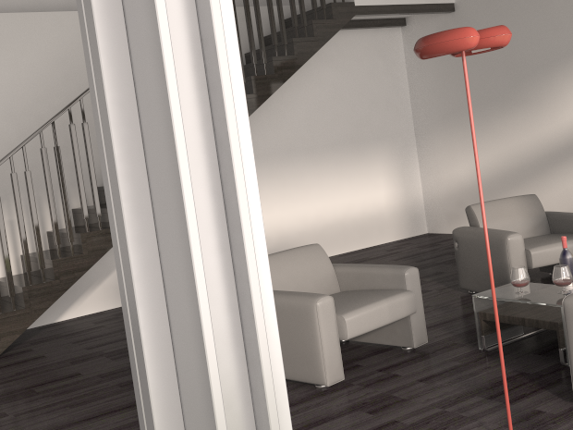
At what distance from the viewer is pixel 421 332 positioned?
523cm

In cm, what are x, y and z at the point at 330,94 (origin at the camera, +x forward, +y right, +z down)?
(980, 53, -145)

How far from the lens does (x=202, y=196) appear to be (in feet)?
4.60

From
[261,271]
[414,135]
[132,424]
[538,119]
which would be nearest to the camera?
[261,271]

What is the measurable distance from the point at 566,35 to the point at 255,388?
7.79 meters

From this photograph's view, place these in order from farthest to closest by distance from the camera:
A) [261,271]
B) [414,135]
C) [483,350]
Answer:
[414,135] > [483,350] > [261,271]

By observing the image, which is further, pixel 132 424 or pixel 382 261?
pixel 382 261

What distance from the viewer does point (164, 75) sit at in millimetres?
1314

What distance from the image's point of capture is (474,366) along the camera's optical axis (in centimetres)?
474

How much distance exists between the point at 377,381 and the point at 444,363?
0.44 m

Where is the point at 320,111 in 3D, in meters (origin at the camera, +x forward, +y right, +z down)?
(9.73, 0.40, -1.24)

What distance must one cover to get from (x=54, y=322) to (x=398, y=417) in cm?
484

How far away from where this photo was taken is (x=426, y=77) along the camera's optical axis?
33.3 ft

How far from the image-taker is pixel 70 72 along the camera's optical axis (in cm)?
811

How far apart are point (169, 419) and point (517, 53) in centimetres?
821

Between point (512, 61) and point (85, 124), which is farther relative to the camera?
point (512, 61)

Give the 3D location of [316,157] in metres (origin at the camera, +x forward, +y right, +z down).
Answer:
(9.70, 0.36, -0.68)

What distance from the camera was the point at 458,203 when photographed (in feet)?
33.0

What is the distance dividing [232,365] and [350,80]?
28.8 feet

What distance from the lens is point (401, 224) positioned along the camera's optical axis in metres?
10.4

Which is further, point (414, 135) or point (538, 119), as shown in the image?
point (414, 135)

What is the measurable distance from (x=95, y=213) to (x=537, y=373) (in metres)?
4.23

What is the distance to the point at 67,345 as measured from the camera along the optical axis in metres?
6.94
